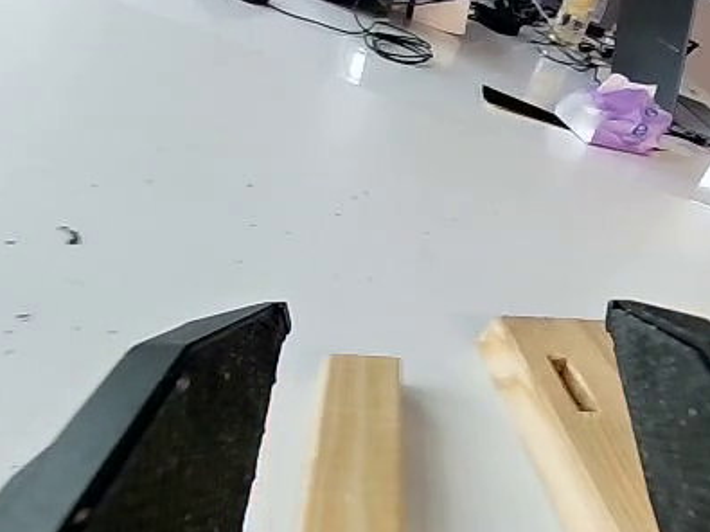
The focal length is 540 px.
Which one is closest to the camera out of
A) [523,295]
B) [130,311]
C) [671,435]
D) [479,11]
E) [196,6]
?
[671,435]

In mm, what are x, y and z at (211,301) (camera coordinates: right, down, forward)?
(-68, 17, 277)

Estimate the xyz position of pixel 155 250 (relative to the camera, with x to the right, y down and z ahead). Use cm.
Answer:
(-9.9, -0.7, 29.5)

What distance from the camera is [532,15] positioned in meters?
1.302

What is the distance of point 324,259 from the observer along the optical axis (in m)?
0.326

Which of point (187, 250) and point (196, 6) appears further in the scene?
point (196, 6)

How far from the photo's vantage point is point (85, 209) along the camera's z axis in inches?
12.15

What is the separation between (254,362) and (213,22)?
0.614 m

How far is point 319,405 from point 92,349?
0.312 feet

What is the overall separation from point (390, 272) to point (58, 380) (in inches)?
6.96

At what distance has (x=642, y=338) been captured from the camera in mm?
81

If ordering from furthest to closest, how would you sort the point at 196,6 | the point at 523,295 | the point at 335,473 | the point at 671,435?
the point at 196,6 → the point at 523,295 → the point at 335,473 → the point at 671,435

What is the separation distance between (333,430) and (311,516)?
1.37 inches

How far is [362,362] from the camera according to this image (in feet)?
0.789

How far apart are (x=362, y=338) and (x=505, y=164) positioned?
1.073 ft

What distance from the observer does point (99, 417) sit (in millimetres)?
66

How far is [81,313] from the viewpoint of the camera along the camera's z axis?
0.252m

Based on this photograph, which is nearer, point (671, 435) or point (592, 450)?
point (671, 435)

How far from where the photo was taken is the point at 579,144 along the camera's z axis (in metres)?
0.664

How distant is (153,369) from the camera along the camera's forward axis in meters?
0.072

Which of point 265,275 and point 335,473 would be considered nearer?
point 335,473

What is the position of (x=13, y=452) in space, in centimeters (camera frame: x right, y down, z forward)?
(-11.1, 6.2, 19.8)

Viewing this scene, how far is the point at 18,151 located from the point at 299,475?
248 mm
